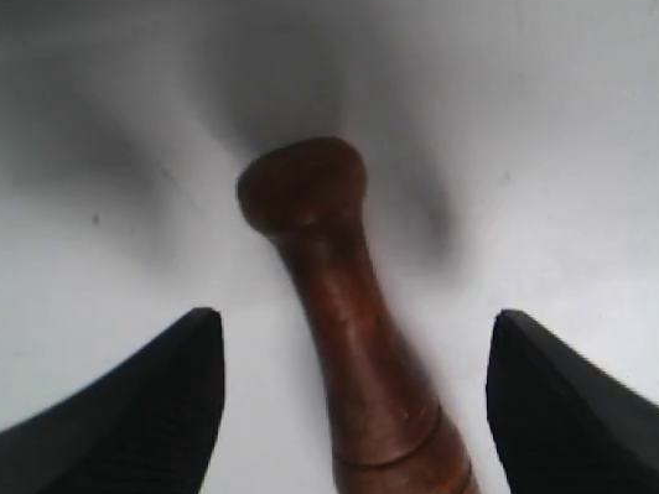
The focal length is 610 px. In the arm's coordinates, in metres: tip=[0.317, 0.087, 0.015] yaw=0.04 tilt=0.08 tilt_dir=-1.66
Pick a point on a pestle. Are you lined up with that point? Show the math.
Pestle: pixel (357, 363)
Going straight down, the gripper lands at: (355, 373)
Error right in the picture: about 0.000 m
Error up in the picture: about 0.002 m
Picture right, in the arm's axes = (cos(yaw), sin(yaw)) = (cos(0.04), sin(0.04)) = (0.999, 0.040)
Picture up, in the arm's axes = (-sin(yaw), cos(yaw)) = (-0.040, 0.999)
Move = error right * picture right + error up * picture up = 0.000 * (0.999, 0.040) + 0.002 * (-0.040, 0.999) = (0.000, 0.002) m
Goal = tip + move = (0.317, 0.087) + (0.000, 0.002) = (0.317, 0.089) m
Length of the move = sqrt(0.000^2 + 0.002^2) = 0.002 m
Lined up (within 0.02 m)? 0.002 < 0.02, so yes
